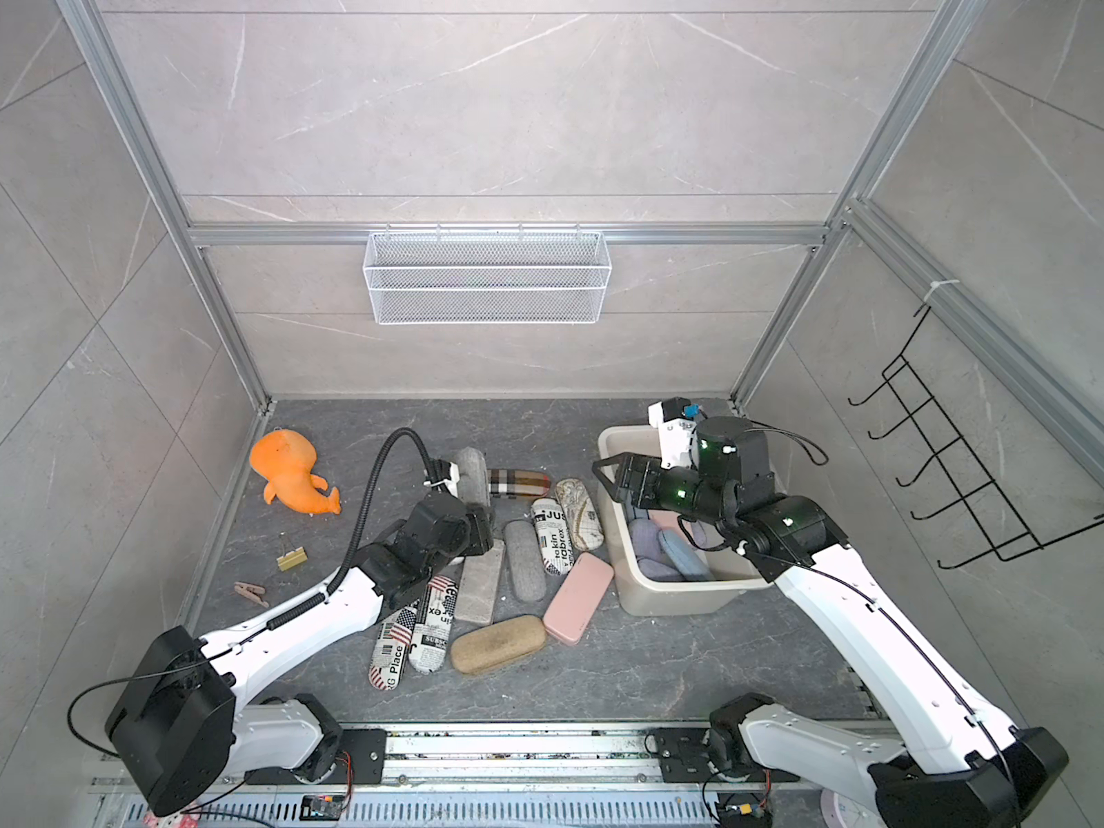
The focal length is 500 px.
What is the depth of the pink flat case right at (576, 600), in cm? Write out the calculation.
Edges: (555, 642), (598, 557)
Physical size ≈ 17.4 cm
Apparent size = √((598 − 555)² + (642 − 557)²) = 95 px
Distance = focal length × physical size / apparent size = 500 × 17.4 / 95 = 91.6 cm
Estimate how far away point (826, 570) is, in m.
0.464
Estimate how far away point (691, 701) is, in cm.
80.8
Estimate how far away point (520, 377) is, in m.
1.226
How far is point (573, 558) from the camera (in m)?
0.934
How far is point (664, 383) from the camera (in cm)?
124.4
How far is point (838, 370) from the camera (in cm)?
95.9
